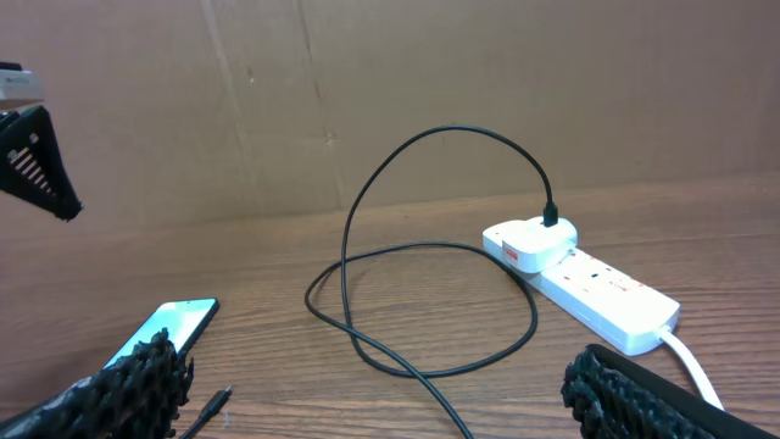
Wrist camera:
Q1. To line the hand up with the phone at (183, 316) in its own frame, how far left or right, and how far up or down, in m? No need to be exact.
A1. Move the gripper 0.23 meters left and 0.21 meters down.

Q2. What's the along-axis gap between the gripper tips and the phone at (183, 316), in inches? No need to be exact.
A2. 11 inches.

